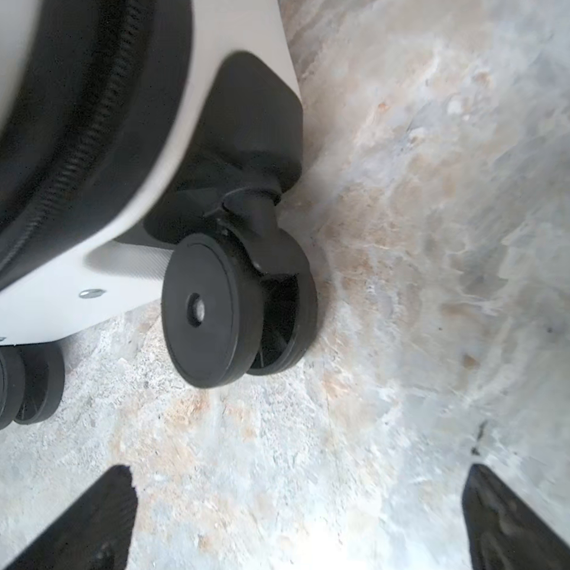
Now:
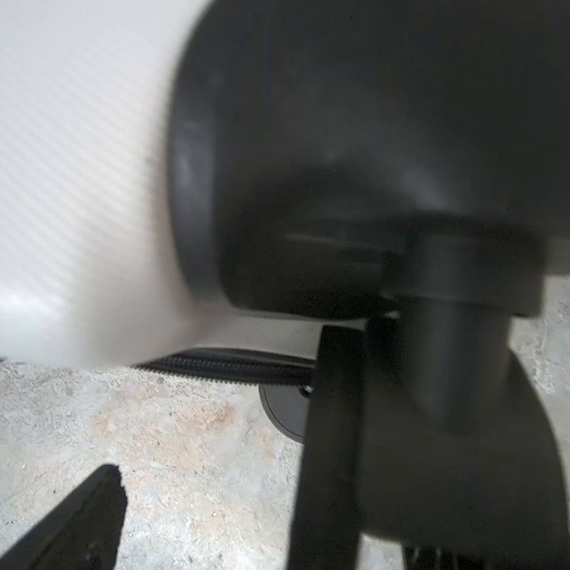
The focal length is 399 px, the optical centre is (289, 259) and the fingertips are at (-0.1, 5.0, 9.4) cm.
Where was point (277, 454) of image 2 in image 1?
[256, 430]
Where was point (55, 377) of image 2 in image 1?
[83, 413]
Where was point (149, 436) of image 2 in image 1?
[148, 447]
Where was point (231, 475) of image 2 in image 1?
[221, 471]
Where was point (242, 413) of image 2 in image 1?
[214, 393]
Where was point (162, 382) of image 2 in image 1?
[147, 386]
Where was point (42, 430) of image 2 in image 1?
[83, 467]
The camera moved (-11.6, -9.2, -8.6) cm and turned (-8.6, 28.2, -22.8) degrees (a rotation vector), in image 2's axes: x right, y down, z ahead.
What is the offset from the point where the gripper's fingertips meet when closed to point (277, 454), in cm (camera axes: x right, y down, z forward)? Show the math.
Match in image 1: (256, 430)
Lens distortion: small
With the camera's turn undone = (256, 430) rotated by (8.6, -28.2, 22.8) degrees = (-25, 320)
Disparity in x = -25 - 277 = -302 px
Pixels from centre = -25 - 289 = -314 px
Depth = (focal length * move right - pixels from centre * move ahead) / disparity = (399 * (-11.6) - (-314) * (-8.6)) / (-302) = (-4628.4 - 2700.4) / (-302) = -7328.8 / (-302) = 24.3 cm
Right of the camera: about -0.7 cm
Down from the camera: about 11.0 cm
From the fingertips = (right, down, depth) - fingertips = (-0.7, 11.0, 24.3) - (-0.1, 5.0, 9.4) = (-0.6, 6.0, 14.9) cm
Between the fingers? no
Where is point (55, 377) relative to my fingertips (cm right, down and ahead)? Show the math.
Match in image 1: (83, 413)
Lens distortion: small
With the camera's turn undone = (83, 413) rotated by (8.6, -28.2, 22.8) degrees = (-338, 225)
Disparity in x = -338 - 55 = -393 px
Pixels from centre = -338 - 289 = -627 px
Depth = (focal length * move right - pixels from centre * move ahead) / disparity = (399 * (-11.6) - (-627) * (-8.6)) / (-393) = (-4628.4 - 5392.2) / (-393) = -10020.6 / (-393) = 25.5 cm
Right of the camera: about -14.9 cm
Down from the camera: about 6.9 cm
From the fingertips = (right, down, depth) - fingertips = (-14.9, 6.9, 25.5) - (-0.1, 5.0, 9.4) = (-14.8, 1.9, 16.1) cm
Between the fingers? no
